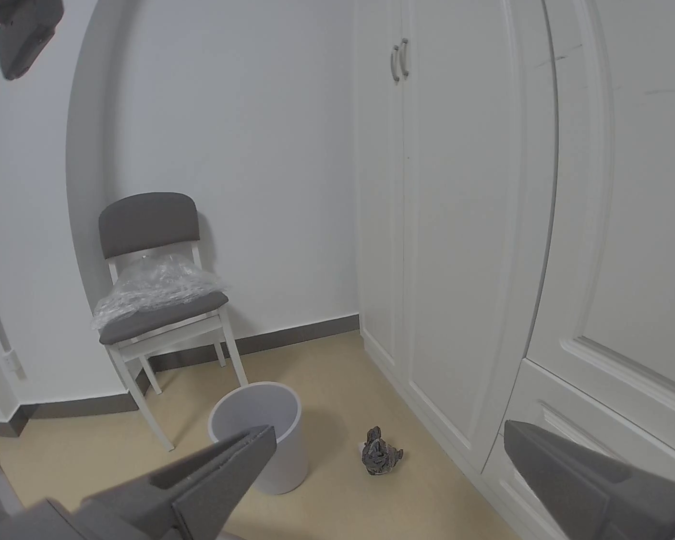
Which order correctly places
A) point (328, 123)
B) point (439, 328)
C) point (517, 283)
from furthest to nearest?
point (328, 123) > point (439, 328) > point (517, 283)

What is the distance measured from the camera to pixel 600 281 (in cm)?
19.0

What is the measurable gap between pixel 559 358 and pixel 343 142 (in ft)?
3.837

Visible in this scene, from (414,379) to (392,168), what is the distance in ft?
2.033

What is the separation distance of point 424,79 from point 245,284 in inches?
40.88

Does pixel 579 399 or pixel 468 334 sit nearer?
pixel 579 399

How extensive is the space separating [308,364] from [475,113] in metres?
1.084

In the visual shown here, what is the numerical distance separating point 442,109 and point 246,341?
122.4cm

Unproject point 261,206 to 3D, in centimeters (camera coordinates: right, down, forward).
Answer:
(-33.8, -28.3, 109.2)

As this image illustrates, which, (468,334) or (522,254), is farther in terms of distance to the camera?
(468,334)

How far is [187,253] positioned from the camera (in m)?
1.024

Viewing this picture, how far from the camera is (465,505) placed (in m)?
0.383

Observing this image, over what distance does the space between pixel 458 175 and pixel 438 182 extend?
0.062 meters

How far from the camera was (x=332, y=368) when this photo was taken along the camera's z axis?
104.0 centimetres

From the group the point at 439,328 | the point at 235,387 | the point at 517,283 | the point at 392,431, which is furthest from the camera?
the point at 235,387

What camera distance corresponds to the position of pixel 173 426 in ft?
2.436

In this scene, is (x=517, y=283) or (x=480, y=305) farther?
(x=480, y=305)

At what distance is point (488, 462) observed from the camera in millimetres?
370

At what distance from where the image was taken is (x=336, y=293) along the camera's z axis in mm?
1293

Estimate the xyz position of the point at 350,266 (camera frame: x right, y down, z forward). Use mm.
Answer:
(64, -18, 1276)

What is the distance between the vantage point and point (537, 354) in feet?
0.901

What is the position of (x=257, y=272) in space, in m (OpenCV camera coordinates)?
(-0.372, 0.008, 1.154)

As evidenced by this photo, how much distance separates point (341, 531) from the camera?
0.385 meters
